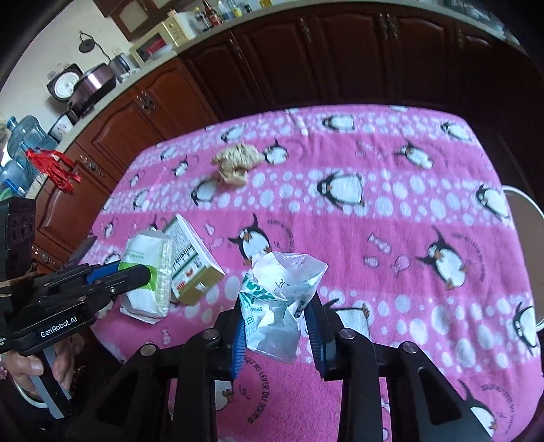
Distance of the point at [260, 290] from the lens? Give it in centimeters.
approximately 10.0 centimeters

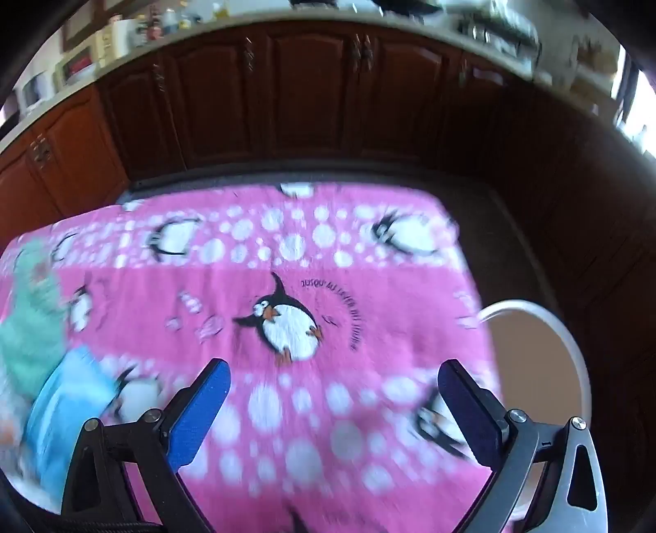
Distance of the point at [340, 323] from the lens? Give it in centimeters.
approximately 14.3 centimeters

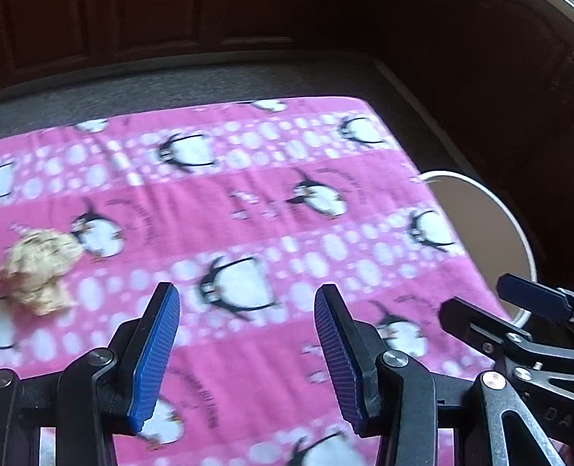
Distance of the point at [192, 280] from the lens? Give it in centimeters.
approximately 24.1 centimeters

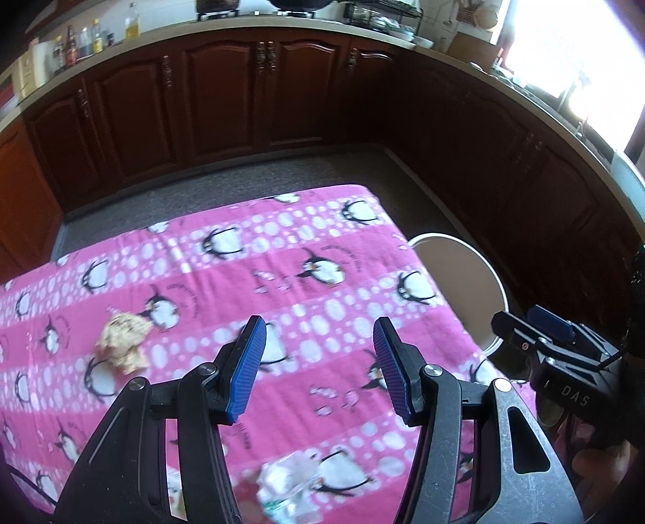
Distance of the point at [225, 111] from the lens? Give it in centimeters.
approximately 91.3 centimeters

